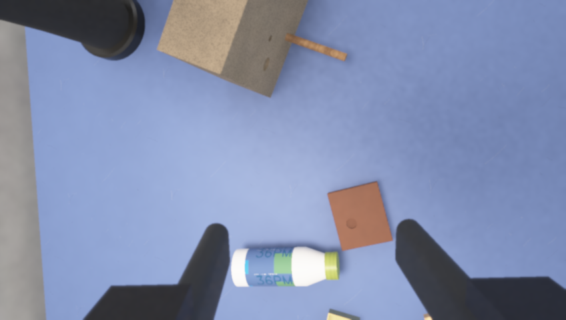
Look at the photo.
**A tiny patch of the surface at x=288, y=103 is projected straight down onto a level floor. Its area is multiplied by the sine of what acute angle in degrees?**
90

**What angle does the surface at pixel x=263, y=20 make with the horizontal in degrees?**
90

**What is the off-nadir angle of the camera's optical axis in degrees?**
13

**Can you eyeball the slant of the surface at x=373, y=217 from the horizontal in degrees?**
0

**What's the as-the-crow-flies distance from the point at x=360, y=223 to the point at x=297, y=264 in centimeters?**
8

